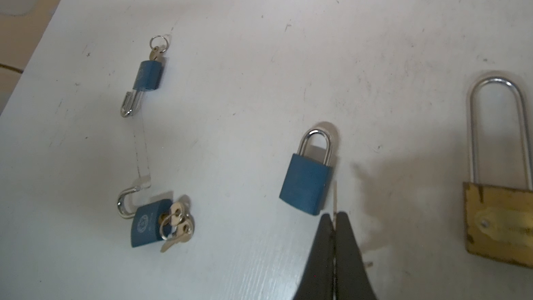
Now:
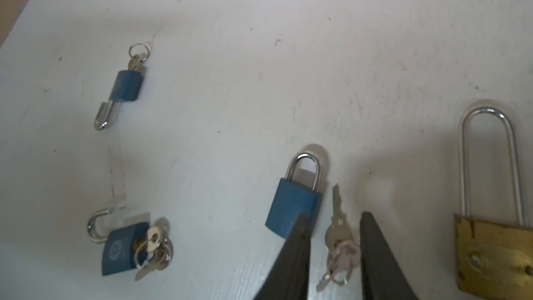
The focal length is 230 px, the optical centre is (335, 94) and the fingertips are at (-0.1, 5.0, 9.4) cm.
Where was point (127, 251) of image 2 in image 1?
[154, 224]
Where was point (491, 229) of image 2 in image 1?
[500, 194]
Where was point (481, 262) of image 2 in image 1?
[489, 225]
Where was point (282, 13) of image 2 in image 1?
out of view
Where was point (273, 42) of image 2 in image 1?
[284, 27]
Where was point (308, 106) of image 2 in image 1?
[318, 86]
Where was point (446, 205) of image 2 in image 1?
[455, 175]
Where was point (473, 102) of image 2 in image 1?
[482, 73]
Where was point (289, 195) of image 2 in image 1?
[302, 169]
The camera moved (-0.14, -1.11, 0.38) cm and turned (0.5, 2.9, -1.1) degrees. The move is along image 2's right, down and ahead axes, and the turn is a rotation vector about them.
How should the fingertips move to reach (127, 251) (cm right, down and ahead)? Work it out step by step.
Match in image 1: (154, 224)
Lens distortion: small
Without the rotation = (154, 224) rotated by (-0.5, -2.9, 1.1) degrees = (131, 229)
Parallax in y = 229 - 251 = -22 px
Pixels from centre = 229 - 94 = 135 px
Depth = (focal length * move down - pixels from centre * move ahead) / parallax = (230 * (-1.11) - 135 * 0.38) / (-22) = (-255.3 - 51.3) / (-22) = -306.6 / (-22) = 13.9 cm
Right of the camera: about -12.6 cm
Down from the camera: about 8.9 cm
From the fingertips = (right, down, depth) - fingertips = (-12.6, 8.9, 13.9) - (-0.1, 5.0, 9.4) = (-12.5, 3.9, 4.5) cm
Between the fingers? no
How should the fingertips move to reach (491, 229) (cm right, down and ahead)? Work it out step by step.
Match in image 1: (500, 194)
Lens distortion: small
Without the rotation = (500, 194) rotated by (-0.5, -2.9, 1.1) degrees = (482, 196)
Parallax in y = 196 - 229 = -33 px
Pixels from centre = 196 - 94 = 102 px
Depth = (focal length * move down - pixels from centre * move ahead) / parallax = (230 * (-1.11) - 102 * 0.38) / (-33) = (-255.3 - 38.76) / (-33) = -294.06 / (-33) = 8.9 cm
Right of the camera: about 6.1 cm
Down from the camera: about 5.0 cm
From the fingertips = (right, down, depth) - fingertips = (6.1, 5.0, 8.9) - (-0.1, 5.0, 9.4) = (6.2, 0.0, -0.5) cm
Between the fingers? no
